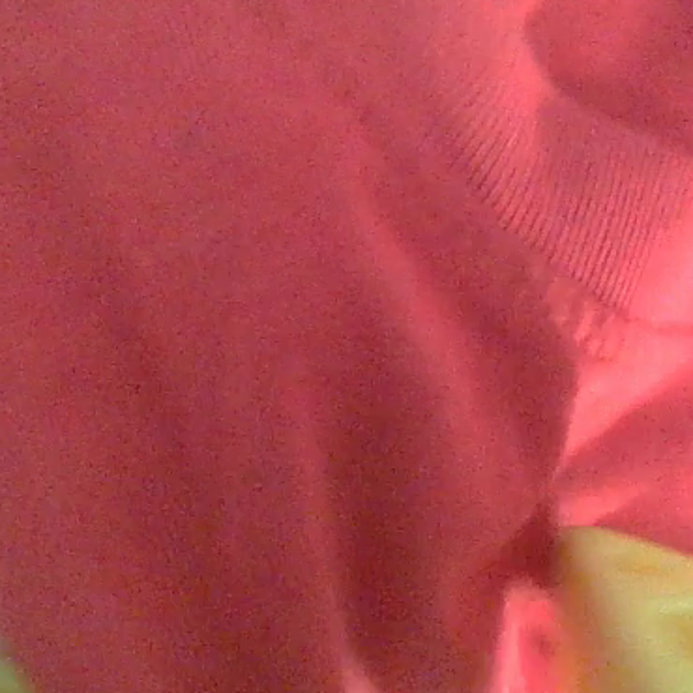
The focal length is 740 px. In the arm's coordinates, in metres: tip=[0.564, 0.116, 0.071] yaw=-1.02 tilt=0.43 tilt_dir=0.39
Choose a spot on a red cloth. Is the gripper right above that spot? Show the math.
Red cloth: pixel (296, 248)
Going straight down, the gripper lands at: (412, 554)
Gap right in the image ≈ -0.016 m
Gap up in the image ≈ 0.040 m
Image right, in the arm's axes = (cos(yaw), sin(yaw)) = (cos(-1.02), sin(-1.02)) = (0.523, -0.852)
Image up, in the arm's axes = (-sin(yaw), cos(yaw)) = (0.852, 0.523)
Move = gap right · image right + gap up · image up = -0.016 · (0.523, -0.852) + 0.040 · (0.852, 0.523) = (0.026, 0.035) m
Target = tip + move = (0.564, 0.116) + (0.026, 0.035) = (0.590, 0.151) m
Length of the move = √(0.026² + 0.035²) = 0.044 m
Lined up (within 0.02 m)? 0.044 ≥ 0.02, so no
